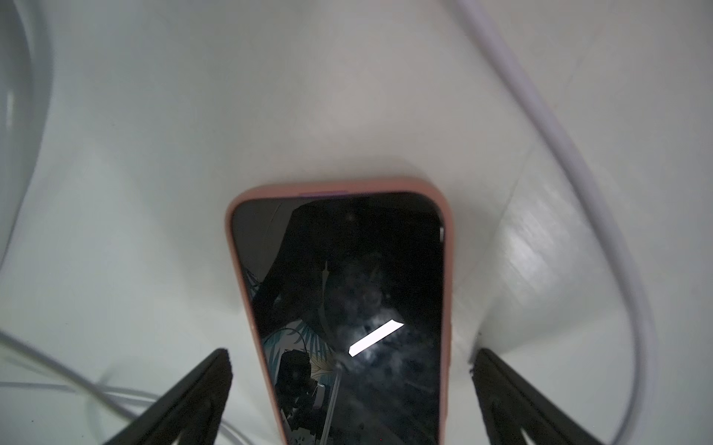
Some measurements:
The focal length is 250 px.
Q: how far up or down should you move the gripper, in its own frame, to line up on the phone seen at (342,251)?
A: up 41 mm
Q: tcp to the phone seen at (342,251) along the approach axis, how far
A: approximately 9 mm
